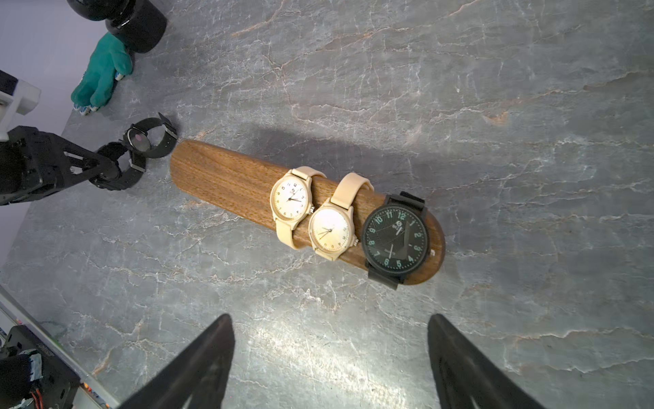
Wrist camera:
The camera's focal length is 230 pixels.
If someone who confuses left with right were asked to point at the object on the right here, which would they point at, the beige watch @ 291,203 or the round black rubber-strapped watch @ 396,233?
The beige watch

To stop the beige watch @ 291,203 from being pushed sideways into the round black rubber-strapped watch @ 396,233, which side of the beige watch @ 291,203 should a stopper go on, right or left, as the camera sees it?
Right

